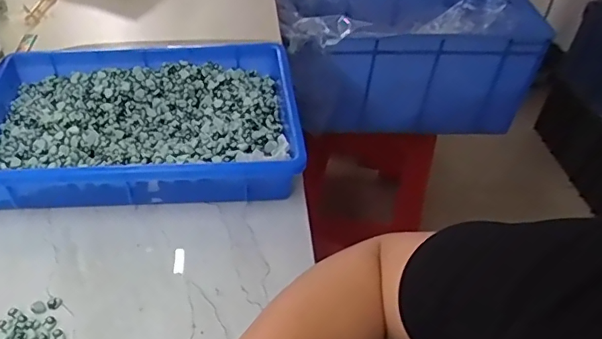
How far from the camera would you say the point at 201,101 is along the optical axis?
0.641m

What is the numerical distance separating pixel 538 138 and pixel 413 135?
0.983 m

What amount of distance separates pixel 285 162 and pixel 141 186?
6.10 inches

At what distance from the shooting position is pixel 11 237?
1.600 ft

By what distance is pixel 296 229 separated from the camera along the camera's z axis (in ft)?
1.751

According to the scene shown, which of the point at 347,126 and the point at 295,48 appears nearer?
the point at 295,48

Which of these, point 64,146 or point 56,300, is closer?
point 56,300

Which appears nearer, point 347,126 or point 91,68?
point 91,68

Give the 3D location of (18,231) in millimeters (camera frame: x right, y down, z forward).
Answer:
(-301, 65, 496)

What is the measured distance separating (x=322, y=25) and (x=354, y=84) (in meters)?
0.153

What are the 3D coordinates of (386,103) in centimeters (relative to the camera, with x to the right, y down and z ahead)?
(17.5, -13.7, 112.4)

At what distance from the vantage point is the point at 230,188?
53.0cm

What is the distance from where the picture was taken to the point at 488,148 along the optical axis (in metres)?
1.874

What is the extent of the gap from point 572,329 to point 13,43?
91.4cm

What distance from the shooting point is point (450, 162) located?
1818 millimetres

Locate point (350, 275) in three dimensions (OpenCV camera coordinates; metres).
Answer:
(0.038, 0.085, 0.405)

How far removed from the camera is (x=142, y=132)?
0.607m

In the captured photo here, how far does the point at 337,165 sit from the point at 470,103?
0.766 meters

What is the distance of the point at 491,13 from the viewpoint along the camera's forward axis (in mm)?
1155

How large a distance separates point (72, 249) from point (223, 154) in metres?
0.188

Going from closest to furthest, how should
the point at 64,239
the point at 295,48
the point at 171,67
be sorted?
the point at 64,239 → the point at 171,67 → the point at 295,48

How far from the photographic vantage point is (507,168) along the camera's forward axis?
73.21 inches

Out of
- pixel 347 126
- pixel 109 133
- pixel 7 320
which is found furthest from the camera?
pixel 347 126
